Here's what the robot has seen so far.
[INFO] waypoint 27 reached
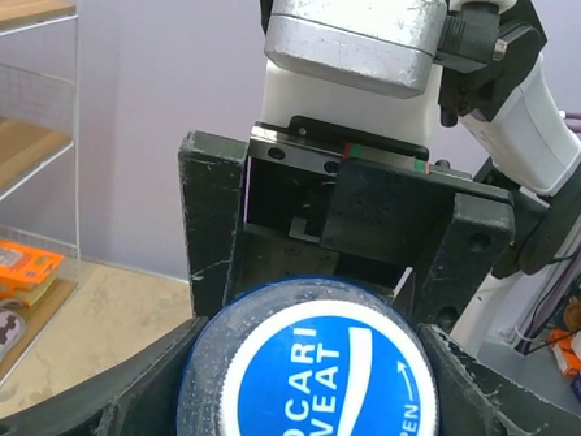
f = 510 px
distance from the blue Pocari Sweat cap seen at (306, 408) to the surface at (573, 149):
417 millimetres
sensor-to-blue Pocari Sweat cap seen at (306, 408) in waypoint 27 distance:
94 millimetres
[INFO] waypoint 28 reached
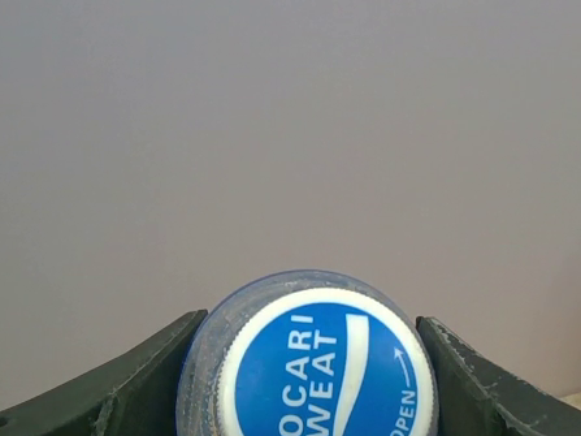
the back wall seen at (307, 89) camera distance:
392 millimetres
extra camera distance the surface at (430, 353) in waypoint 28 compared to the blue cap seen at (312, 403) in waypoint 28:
29 millimetres
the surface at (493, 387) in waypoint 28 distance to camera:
89 millimetres
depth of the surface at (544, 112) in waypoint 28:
449 millimetres
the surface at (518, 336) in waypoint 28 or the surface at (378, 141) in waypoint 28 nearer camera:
The surface at (378, 141) in waypoint 28
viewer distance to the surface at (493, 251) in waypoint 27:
166 millimetres
